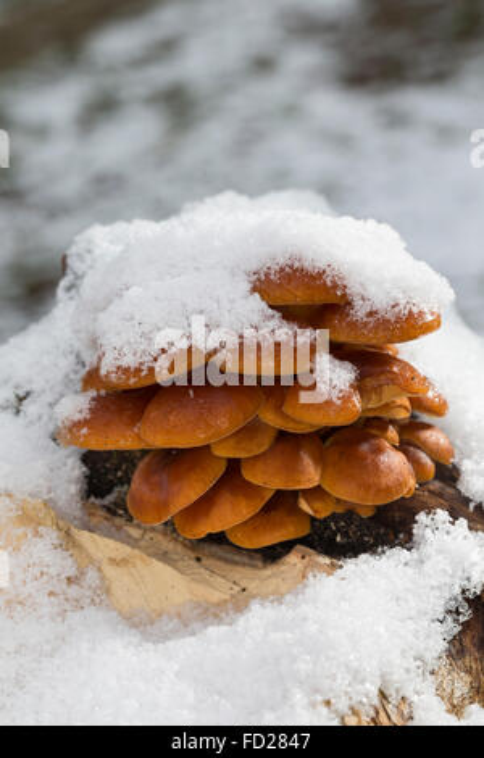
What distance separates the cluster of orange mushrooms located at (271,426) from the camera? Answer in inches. 13.6 inches.
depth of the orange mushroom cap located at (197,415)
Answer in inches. 12.7 inches.
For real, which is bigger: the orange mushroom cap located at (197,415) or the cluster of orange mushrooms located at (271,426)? The cluster of orange mushrooms.
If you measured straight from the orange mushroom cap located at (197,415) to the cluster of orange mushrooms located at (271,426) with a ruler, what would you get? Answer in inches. 1.3 inches.
